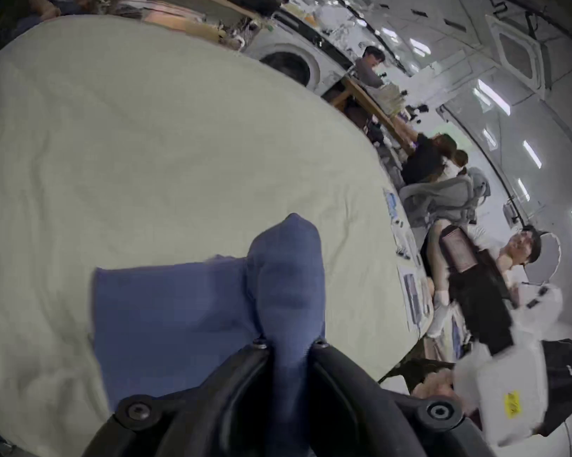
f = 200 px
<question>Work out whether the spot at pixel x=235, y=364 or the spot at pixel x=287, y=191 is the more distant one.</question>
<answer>The spot at pixel x=287, y=191.</answer>
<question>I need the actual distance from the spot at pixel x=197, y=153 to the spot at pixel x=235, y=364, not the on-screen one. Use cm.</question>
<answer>24.5 cm.</answer>
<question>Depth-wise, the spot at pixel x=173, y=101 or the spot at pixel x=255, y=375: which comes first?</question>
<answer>The spot at pixel x=255, y=375.</answer>
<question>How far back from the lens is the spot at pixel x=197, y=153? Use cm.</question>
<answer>23.4 cm.</answer>
